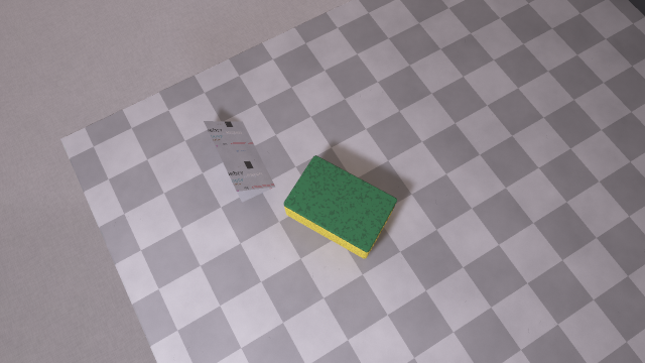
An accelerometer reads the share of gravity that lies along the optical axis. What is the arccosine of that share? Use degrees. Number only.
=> 21
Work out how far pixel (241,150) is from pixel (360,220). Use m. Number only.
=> 0.167
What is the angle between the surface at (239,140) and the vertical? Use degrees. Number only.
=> 50
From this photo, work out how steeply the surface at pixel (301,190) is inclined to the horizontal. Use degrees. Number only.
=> 0
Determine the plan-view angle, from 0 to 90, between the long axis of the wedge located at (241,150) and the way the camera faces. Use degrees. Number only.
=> 26
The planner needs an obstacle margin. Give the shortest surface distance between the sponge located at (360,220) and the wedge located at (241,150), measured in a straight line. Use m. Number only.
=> 0.028
